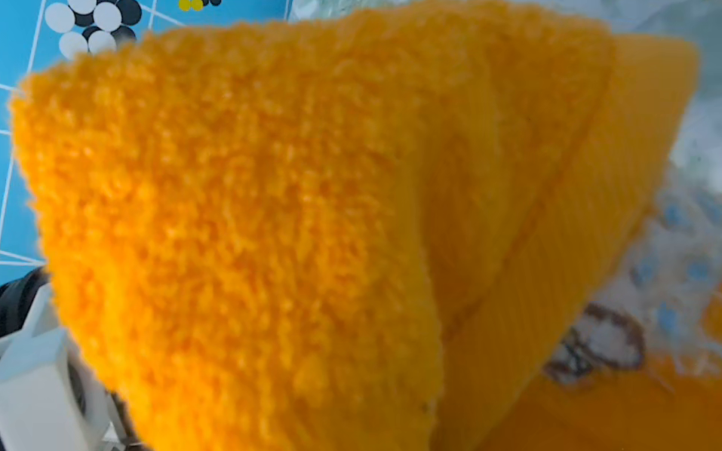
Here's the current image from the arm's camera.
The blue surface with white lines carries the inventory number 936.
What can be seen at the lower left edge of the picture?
It is a white, hard-looking mechanical part, probably belonging to the gripper.
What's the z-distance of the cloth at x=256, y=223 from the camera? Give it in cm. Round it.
5 cm
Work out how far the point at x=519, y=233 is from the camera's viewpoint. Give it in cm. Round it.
7 cm
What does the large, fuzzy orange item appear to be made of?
Terry-style fabric
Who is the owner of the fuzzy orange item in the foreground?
The photo does not show who owns the orange item, so I cannot tell.
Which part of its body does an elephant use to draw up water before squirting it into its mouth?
An elephant uses its trunk to draw up water.
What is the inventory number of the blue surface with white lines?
936
